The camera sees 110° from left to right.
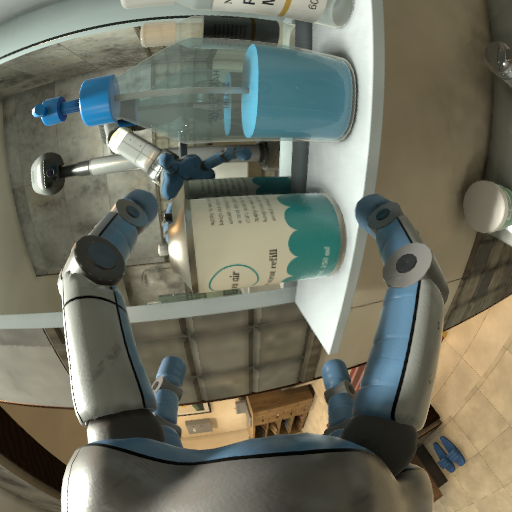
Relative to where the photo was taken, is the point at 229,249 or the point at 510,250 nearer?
the point at 229,249

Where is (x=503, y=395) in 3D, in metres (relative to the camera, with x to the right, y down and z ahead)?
(1.223, 0.689, 0.771)

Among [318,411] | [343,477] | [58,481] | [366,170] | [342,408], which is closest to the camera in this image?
[343,477]

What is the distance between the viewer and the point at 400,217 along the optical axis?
7.5cm

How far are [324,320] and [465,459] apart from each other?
179.6 cm

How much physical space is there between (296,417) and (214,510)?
14.478ft

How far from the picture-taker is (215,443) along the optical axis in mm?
3409

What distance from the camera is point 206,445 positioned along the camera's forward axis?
3364 mm

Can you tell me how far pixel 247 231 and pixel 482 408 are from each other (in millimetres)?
1640

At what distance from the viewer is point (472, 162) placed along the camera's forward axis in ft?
0.92

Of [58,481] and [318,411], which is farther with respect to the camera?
[318,411]

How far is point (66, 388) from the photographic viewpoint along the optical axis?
273 millimetres

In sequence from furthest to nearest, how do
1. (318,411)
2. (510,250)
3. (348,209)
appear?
(318,411)
(510,250)
(348,209)

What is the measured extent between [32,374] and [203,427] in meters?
3.80

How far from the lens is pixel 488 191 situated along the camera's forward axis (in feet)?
0.79

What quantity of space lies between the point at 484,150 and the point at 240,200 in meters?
0.40

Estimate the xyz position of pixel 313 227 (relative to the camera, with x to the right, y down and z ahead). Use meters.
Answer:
(0.036, -0.018, 0.163)

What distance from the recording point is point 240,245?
152mm

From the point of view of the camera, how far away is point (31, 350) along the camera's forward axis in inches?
9.20

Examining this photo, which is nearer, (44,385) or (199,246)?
(199,246)

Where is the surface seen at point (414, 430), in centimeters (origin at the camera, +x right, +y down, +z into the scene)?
(2.9, 3.2, 3.6)

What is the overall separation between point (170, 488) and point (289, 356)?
334 millimetres

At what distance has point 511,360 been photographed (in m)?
0.77
